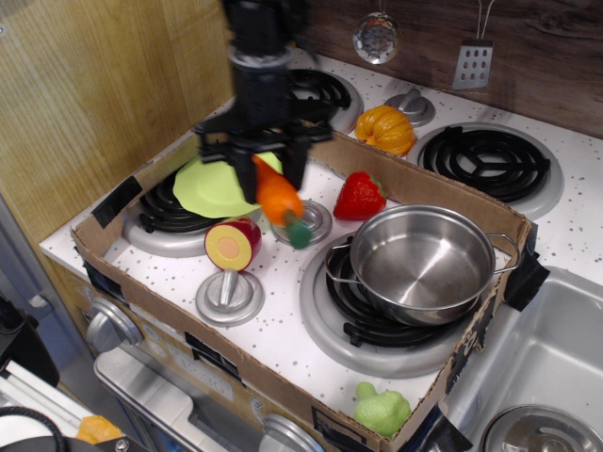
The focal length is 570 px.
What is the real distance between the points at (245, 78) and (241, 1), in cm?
4.7
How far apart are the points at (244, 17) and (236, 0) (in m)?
0.011
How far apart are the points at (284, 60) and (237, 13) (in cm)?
4.0
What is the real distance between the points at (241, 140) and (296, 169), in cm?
4.7
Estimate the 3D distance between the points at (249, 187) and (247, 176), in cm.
1.1
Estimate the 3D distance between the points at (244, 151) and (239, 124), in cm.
1.9
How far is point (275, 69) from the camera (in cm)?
36.2
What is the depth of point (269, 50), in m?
0.357
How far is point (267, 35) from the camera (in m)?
0.352
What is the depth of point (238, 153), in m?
0.398
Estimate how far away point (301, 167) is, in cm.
42.1
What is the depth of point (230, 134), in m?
0.402
